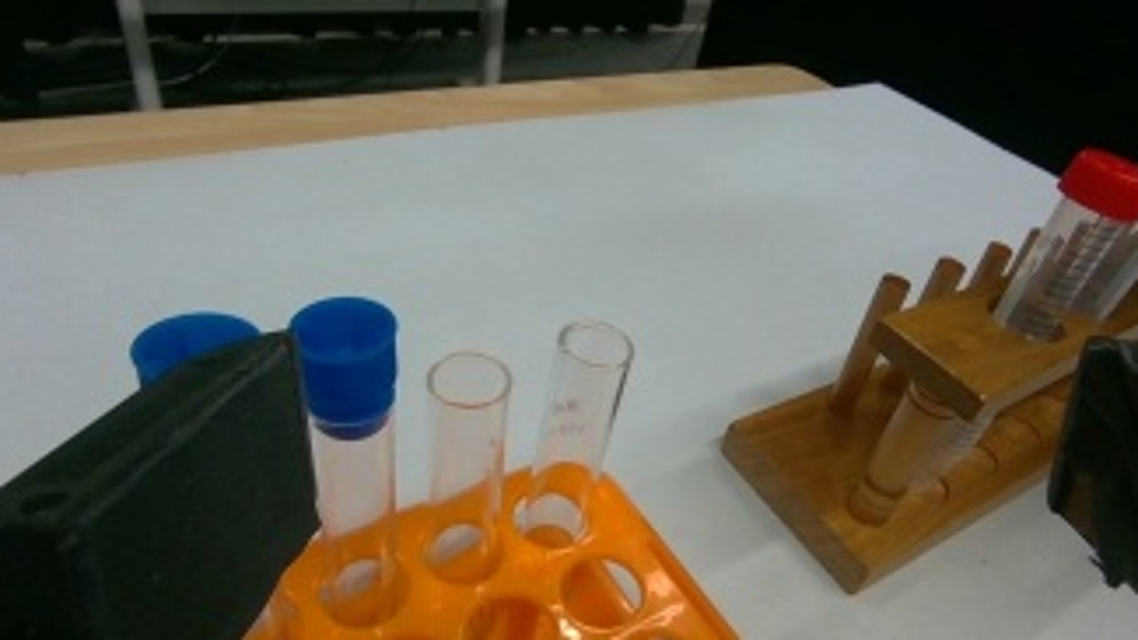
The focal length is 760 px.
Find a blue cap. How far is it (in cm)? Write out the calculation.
Position in the image: (194, 323)
Edge pixels: (135, 361), (231, 318)
Apparent size = sqrt((231 - 135)^2 + (361 - 318)^2) = 105 px
Real size: about 1.4 cm
Distance = focal length * real size / apparent size = 760 * 1.4 / 105 = 10.1 cm
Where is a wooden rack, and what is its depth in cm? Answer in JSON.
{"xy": [992, 375], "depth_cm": 19.3}
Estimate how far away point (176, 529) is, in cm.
6.2
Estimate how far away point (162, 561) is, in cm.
6.1
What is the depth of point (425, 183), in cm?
38.7
